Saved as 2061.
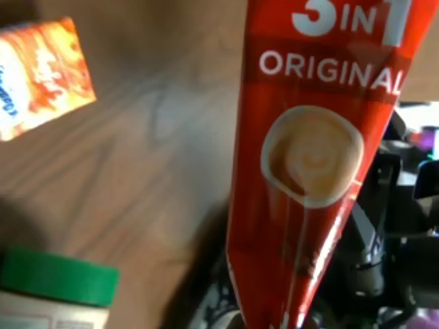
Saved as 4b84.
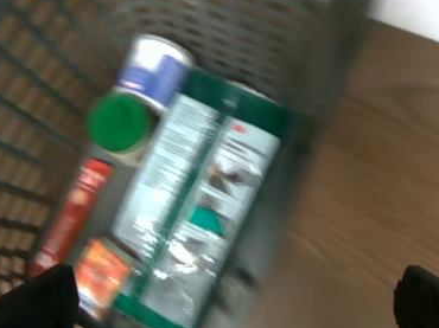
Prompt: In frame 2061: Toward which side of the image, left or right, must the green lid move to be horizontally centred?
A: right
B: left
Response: A

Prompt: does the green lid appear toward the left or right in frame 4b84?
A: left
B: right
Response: A

